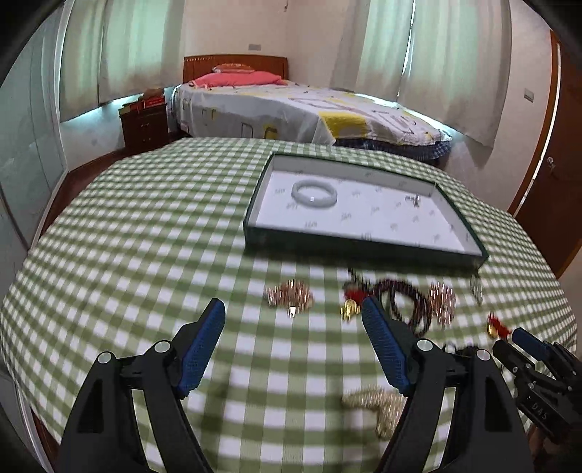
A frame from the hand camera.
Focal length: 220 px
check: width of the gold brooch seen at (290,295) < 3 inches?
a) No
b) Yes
b

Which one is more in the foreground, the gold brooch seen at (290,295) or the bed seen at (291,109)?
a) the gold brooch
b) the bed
a

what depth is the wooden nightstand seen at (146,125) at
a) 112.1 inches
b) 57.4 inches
b

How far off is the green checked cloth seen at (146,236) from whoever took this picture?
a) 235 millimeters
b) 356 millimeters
a

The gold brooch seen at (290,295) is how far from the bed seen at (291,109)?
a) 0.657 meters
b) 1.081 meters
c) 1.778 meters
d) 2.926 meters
a

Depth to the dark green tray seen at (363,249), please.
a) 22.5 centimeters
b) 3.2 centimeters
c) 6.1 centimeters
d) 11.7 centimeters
a

